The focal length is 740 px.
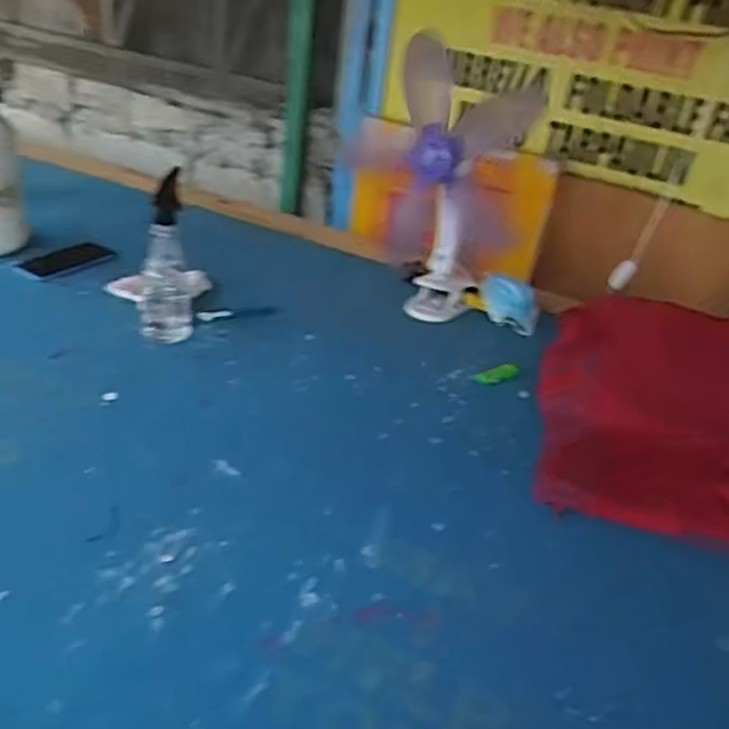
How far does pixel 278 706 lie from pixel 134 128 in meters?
1.59

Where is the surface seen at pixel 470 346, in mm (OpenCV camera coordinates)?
(182, -31, 1268)

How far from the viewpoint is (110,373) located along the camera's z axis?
3.360 ft

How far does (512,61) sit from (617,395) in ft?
2.28

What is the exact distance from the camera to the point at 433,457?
3.082 ft

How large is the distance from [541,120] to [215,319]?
0.73 meters

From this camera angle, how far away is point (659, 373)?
1.09 meters

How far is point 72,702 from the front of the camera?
60.7 cm

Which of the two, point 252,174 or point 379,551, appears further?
point 252,174

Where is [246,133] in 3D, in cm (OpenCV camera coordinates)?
(-28.4, -55.7, 178.0)

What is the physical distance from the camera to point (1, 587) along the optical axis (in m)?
0.70

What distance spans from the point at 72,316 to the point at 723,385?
97.9 centimetres

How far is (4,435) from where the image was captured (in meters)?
0.88

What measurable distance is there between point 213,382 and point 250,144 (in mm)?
948

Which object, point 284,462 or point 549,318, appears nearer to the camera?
point 284,462

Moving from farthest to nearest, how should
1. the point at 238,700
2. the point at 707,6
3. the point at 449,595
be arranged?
the point at 707,6
the point at 449,595
the point at 238,700

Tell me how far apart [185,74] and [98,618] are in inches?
63.57

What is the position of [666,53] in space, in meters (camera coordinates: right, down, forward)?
(0.527, -0.543, 1.291)

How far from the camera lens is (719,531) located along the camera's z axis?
0.86m

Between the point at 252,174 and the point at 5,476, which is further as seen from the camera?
the point at 252,174

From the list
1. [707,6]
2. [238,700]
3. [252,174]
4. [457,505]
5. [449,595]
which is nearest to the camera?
[238,700]

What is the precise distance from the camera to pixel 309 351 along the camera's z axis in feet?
3.69

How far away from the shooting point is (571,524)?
84.2cm
